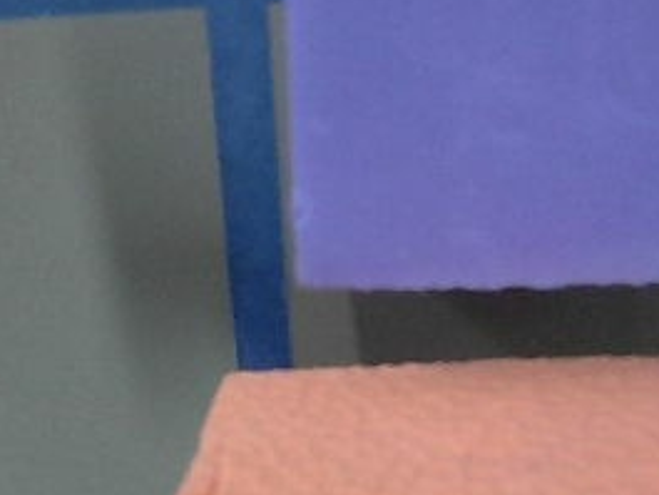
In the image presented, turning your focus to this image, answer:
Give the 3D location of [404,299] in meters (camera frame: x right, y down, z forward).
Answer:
(0.013, 0.009, 0.199)

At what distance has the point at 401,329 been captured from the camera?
0.200 metres

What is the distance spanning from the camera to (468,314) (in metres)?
0.198

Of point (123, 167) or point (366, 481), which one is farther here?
point (123, 167)

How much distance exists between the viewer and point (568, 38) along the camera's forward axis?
0.128 metres

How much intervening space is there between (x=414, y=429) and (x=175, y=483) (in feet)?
0.302

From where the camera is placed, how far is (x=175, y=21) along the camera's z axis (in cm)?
19.3

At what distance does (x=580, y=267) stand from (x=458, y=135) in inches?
0.81

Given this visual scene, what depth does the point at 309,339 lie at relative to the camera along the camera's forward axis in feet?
0.660

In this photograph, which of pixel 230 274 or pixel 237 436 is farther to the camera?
pixel 230 274

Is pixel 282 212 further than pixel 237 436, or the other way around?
pixel 282 212

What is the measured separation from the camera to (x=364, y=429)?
0.419 ft

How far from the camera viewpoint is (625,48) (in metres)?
0.128

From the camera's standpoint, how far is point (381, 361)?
202 mm

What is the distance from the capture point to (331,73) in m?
0.131

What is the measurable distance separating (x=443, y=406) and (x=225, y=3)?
3.43 inches

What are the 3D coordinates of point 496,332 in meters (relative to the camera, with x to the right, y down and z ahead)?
(0.029, 0.015, 0.198)

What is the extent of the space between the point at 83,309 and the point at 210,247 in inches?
1.00

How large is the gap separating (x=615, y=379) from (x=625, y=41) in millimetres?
41

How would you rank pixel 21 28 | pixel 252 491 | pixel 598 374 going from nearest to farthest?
pixel 252 491 → pixel 598 374 → pixel 21 28

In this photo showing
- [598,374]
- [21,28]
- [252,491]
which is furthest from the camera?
[21,28]

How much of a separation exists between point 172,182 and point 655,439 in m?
0.102

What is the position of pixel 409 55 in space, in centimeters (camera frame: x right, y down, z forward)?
(0.9, -2.1, 13.0)
